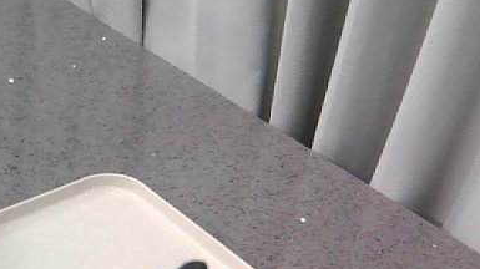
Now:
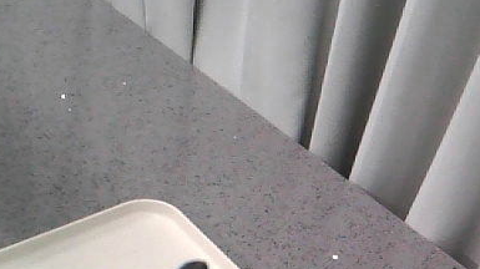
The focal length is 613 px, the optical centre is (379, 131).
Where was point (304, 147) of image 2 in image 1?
[264, 120]
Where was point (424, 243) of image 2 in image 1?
[390, 203]
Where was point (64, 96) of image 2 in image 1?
[12, 80]
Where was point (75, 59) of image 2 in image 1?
[20, 44]
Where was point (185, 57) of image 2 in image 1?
[135, 40]
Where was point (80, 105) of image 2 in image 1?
[29, 88]
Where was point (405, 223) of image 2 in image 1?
[370, 186]
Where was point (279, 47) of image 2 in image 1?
[233, 21]
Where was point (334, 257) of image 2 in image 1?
[302, 220]
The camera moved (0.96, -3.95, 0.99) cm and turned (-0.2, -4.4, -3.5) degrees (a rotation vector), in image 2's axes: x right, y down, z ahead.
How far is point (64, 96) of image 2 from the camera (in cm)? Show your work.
Same point in image 1: (12, 80)
Lens distortion: too large to triangulate
Depth by eye ≈ 67.2 cm
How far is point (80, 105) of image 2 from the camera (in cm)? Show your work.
Same point in image 1: (29, 88)
Lens distortion: small
Corrected for the turn = (29, 88) rotated by (0.2, 4.4, 3.5) degrees = (92, 69)
Shift in y = 69 - 105 = -36 px
Pixels from centre = 69 - 131 = -62 px
Depth = (focal length * move down - pixels from centre * move ahead) / shift = (613 * (-3.95) - (-62) * 0.99) / (-36) = (-2421.35 - (-61.38)) / (-36) = -2359.97 / (-36) = 65.6 cm
